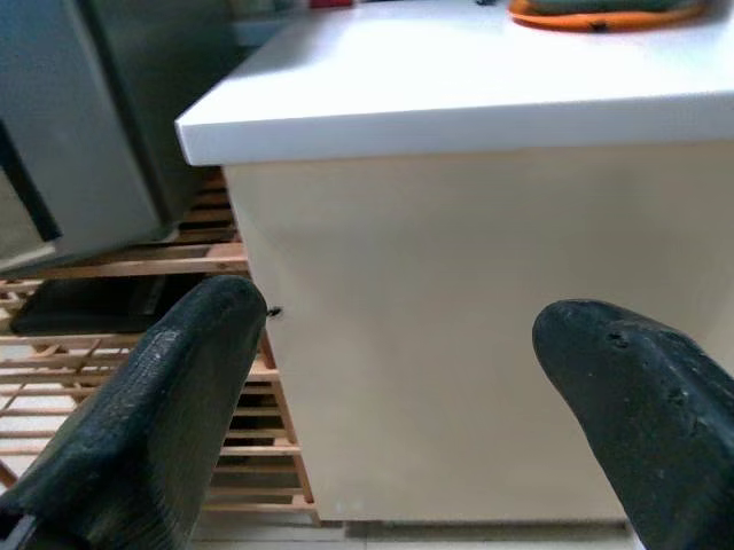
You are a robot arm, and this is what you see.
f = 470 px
How far away from the viewer does pixel (69, 73) sit? Roughly is fine. The depth is 40 centimetres.
I'd like the distance from the camera to pixel (603, 316). Roughly is fine. Roughly 8 centimetres.
Depth check: which is nearer the camera, pixel (55, 230) or pixel (271, 147)? Pixel (271, 147) is in front.
Tell me how far it is between pixel (185, 415) and pixel (195, 460). Roughly is fine. Roughly 1 centimetre in a straight line.
Give me the depth of pixel (195, 460). Roughly is fine. Approximately 7 centimetres.
